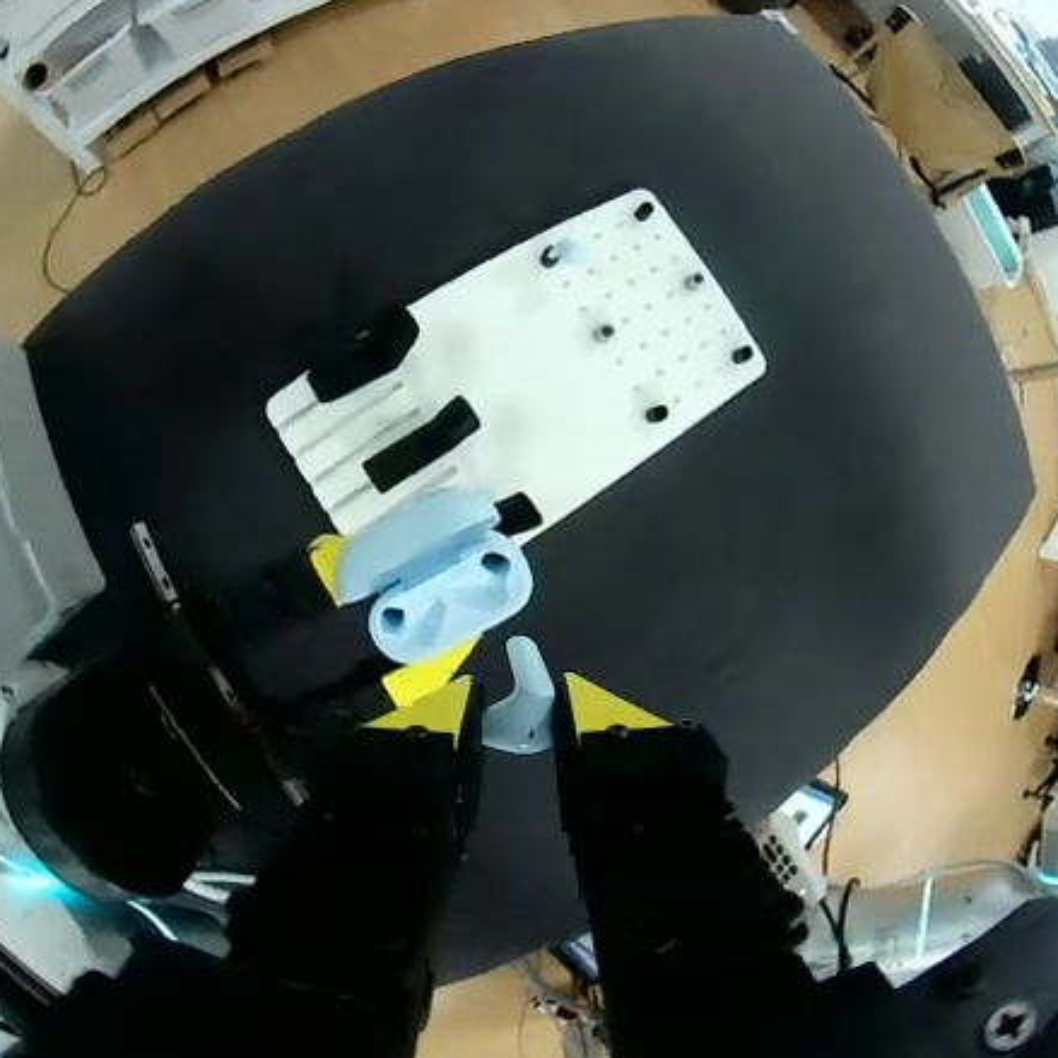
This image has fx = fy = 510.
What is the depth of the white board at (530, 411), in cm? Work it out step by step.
Actual span ≈ 15.7 cm
Opposite edges: (449, 286), (588, 500)
Span in pixels = sqrt((588 - 449)^2 + (500 - 286)^2) = 255 px
Depth = focal length * actual span / span in pixels = 510 * 15.7 / 255 = 31.4 cm
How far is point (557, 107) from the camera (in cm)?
30.8
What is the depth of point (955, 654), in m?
1.314
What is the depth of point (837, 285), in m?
0.348
